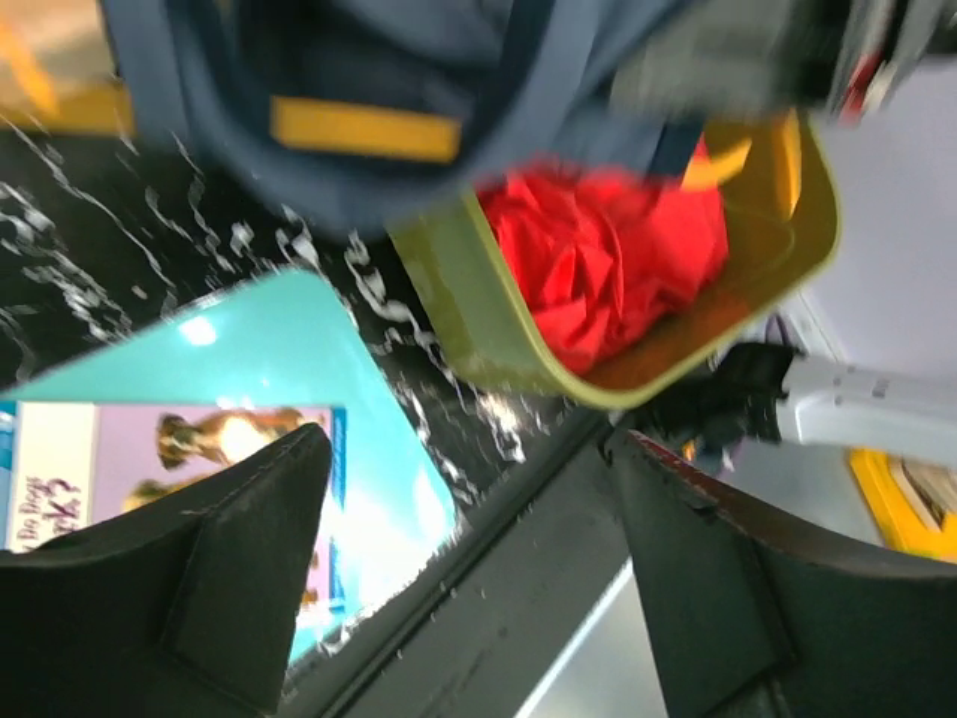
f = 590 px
### Tool tip moves 20 centimeters along its heading. Still short of the book near [81, 464] afterwards?
Options: Yes | No
No

### How far ahead of the fingertips is the red fabric near [609, 253], measured along the gripper's pointing direction?
Options: 29.4 centimeters | 16.4 centimeters
29.4 centimeters

### The red fabric near [609, 253], relative to the gripper: left side or right side?
Options: left | right
right

